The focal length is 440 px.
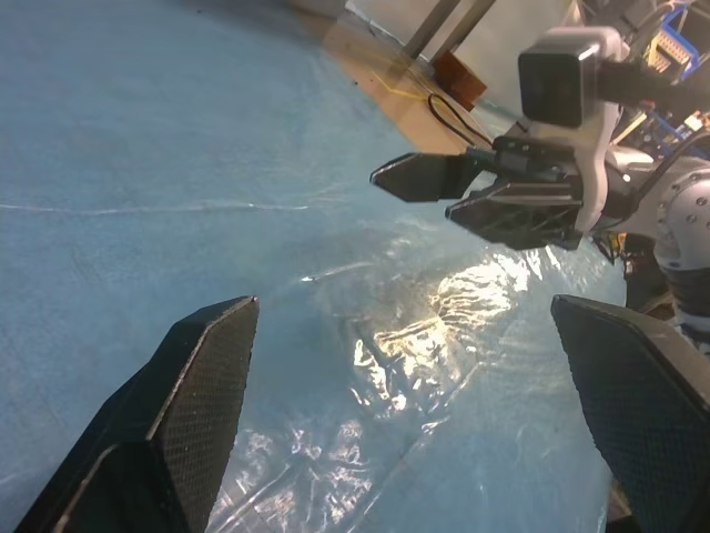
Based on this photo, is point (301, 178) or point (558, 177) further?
point (301, 178)

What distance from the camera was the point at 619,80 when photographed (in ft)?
0.691

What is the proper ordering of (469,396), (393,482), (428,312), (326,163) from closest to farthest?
(393,482) < (469,396) < (428,312) < (326,163)

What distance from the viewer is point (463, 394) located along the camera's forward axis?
0.281 m

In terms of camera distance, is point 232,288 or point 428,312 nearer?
point 232,288

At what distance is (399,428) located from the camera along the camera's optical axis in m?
0.229

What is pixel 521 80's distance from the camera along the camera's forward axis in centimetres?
24.2

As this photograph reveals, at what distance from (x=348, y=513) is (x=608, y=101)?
23.2 cm

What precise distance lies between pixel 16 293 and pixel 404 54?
103.8 cm

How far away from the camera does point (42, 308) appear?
162 mm

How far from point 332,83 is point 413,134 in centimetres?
13.6

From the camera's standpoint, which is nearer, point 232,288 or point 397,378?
point 232,288

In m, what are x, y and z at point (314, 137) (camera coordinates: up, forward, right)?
(0.128, 0.414, -0.040)

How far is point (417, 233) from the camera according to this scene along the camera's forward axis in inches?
15.86

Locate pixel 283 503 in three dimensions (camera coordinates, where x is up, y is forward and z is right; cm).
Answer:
(-8.8, 16.6, -2.8)

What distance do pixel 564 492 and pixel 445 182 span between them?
0.693ft

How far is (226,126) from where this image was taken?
0.333m

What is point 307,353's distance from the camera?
0.738ft

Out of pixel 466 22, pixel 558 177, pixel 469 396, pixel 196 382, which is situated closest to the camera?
pixel 196 382

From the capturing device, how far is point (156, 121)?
285 mm

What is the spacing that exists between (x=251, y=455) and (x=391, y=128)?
0.495m

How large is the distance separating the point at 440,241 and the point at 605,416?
0.348 meters

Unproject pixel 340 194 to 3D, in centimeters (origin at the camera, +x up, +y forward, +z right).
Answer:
(6.4, 36.5, -1.4)
